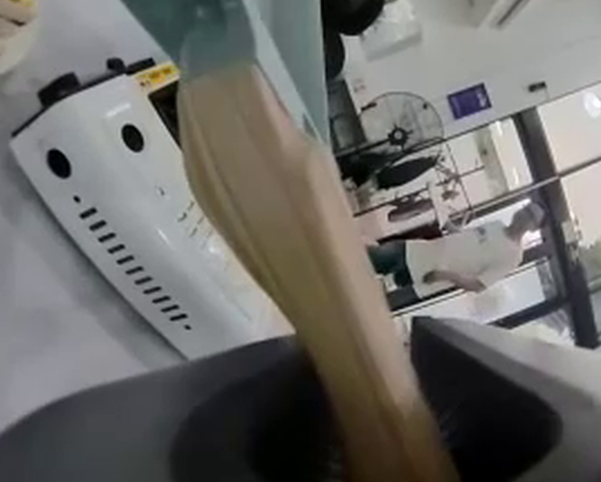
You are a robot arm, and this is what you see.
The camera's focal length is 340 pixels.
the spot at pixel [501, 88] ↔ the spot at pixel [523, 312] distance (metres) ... 2.89
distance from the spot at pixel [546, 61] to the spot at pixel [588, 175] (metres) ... 1.52
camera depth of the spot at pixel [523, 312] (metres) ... 3.85
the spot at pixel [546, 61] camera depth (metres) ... 2.68
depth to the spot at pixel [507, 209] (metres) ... 3.44
